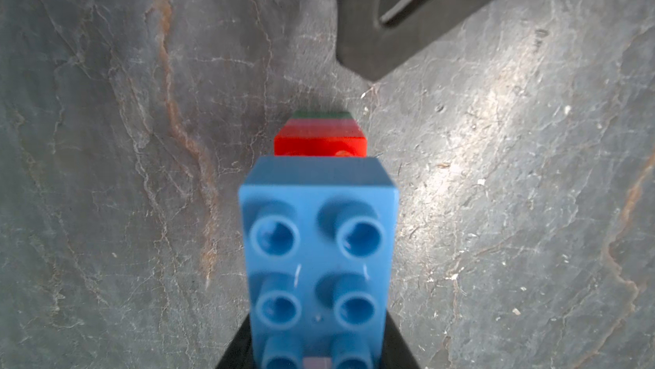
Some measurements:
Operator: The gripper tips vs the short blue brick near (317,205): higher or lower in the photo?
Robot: lower
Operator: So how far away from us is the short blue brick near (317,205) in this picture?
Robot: 5.6 centimetres
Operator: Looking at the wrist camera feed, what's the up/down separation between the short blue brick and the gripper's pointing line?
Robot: 5.7 centimetres up
